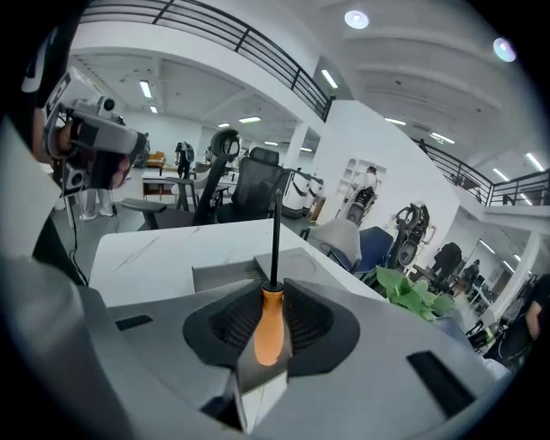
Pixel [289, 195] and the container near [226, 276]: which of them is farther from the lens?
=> Pixel [289, 195]
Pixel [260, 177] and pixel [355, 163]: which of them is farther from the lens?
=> Pixel [355, 163]
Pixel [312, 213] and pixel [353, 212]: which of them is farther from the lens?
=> Pixel [312, 213]
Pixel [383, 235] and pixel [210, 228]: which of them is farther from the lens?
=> Pixel [383, 235]
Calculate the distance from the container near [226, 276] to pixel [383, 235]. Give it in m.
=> 1.53 m
